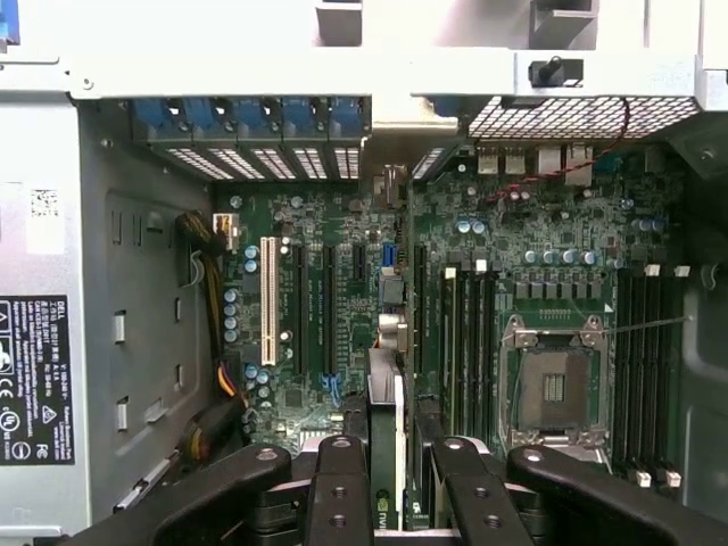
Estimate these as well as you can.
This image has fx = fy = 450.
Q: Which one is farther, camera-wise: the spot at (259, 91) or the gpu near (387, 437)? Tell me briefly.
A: Farther: the spot at (259, 91)
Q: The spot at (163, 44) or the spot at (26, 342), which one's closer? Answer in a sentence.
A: The spot at (26, 342) is in front.
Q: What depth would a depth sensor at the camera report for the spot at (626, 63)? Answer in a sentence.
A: The camera is 15.9cm from the spot at (626, 63).
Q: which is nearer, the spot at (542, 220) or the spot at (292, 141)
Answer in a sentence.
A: The spot at (292, 141) is closer to the camera.
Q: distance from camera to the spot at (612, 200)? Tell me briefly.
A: 31.1cm.
